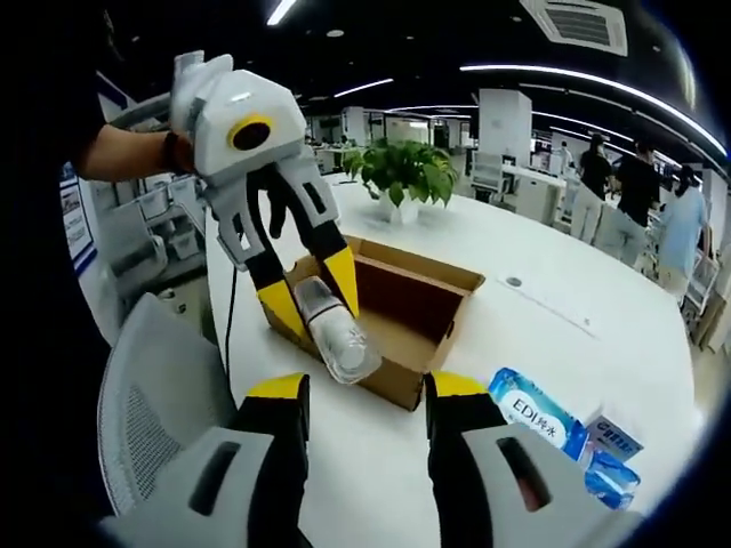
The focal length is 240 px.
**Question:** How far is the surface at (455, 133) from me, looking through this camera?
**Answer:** 5.013 meters

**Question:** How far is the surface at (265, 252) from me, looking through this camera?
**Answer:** 0.146 meters

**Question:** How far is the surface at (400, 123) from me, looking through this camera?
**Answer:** 5.511 meters

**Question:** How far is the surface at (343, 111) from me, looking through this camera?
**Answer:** 5.463 meters

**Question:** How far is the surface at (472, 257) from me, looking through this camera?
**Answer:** 0.596 meters

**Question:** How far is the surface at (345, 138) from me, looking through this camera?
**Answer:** 5.733 meters

